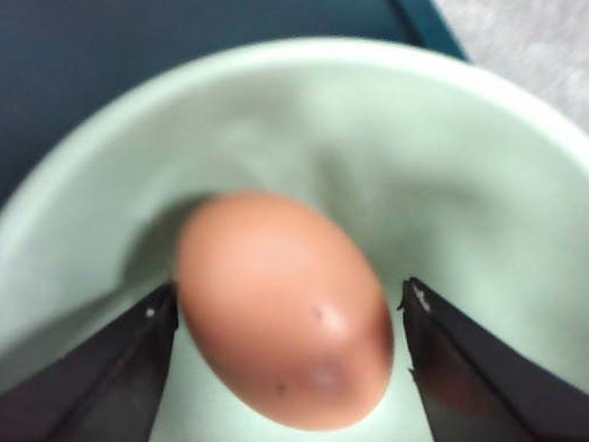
I need the width of the egg at (282, 300).
3.9 cm
I want to know how far the egg at (282, 300) is from the camera.
9.9 cm
